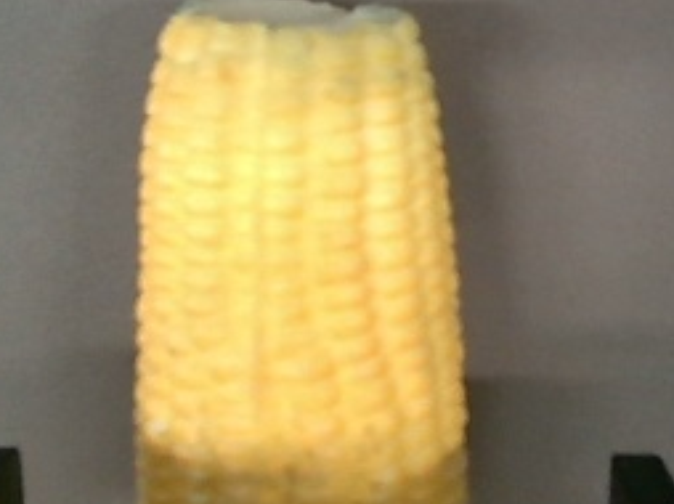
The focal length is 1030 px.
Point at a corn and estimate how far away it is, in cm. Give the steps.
Location: (301, 354)
Edge pixels: (140, 372), (461, 366)
Apparent size = sqrt((461 - 140)^2 + (372 - 366)^2) = 321 px
Actual size ≈ 4.4 cm
Depth = focal length * actual size / apparent size = 1030 * 4.4 / 321 = 14.1 cm
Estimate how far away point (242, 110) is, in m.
0.129
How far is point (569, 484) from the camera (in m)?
0.178
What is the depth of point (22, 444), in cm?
18.2
